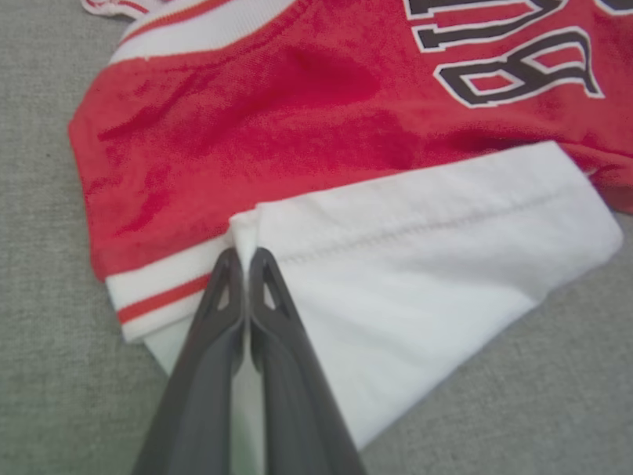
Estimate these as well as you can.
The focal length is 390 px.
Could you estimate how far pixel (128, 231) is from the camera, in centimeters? 10.0cm from the camera.
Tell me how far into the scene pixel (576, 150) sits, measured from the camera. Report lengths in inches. Close to 6.0in.
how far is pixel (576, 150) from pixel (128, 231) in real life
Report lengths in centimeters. Straight line: 15.9cm.
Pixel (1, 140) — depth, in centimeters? Estimated at 10.7cm.
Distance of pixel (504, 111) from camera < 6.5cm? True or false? false
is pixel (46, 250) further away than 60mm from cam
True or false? true
